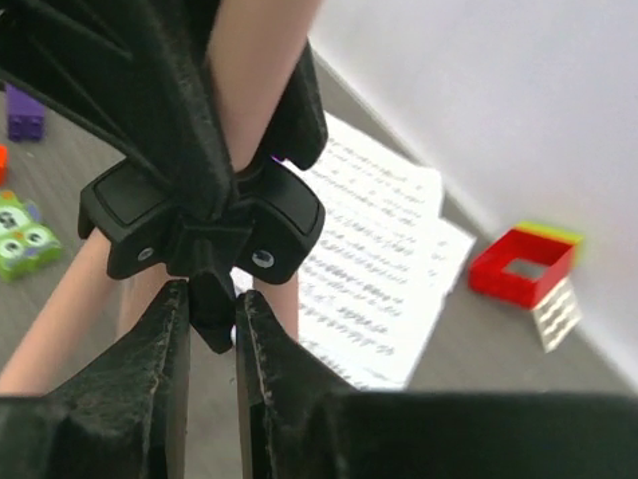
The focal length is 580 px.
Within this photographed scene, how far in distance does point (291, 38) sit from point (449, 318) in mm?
493

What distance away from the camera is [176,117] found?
0.381 ft

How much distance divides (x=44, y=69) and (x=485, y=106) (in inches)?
23.73

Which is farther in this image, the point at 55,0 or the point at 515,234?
the point at 515,234

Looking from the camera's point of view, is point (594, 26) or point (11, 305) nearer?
point (11, 305)

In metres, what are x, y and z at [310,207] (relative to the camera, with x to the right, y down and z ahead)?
(-0.003, -0.008, 0.150)

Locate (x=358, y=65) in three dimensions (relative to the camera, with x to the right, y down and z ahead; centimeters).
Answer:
(4.8, -22.8, 77.0)

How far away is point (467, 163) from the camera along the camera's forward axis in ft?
2.317

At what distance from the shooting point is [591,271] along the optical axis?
64.6cm

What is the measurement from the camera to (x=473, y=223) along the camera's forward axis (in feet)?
2.254

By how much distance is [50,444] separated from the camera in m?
0.036

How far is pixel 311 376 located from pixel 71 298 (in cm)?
8.5

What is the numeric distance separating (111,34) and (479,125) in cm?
61.3

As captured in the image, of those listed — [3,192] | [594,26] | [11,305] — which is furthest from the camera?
[594,26]

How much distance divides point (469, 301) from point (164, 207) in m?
0.512

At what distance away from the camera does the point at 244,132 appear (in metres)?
0.127

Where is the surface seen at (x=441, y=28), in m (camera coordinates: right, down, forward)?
(0.134, -0.237, 0.678)

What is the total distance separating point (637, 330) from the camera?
0.631 metres

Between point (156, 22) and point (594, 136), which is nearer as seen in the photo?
point (156, 22)

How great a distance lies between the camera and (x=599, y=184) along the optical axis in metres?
0.616

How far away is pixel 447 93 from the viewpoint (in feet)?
2.291

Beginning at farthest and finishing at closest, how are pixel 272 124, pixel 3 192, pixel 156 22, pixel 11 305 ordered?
pixel 3 192, pixel 11 305, pixel 272 124, pixel 156 22

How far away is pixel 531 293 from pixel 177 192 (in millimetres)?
506
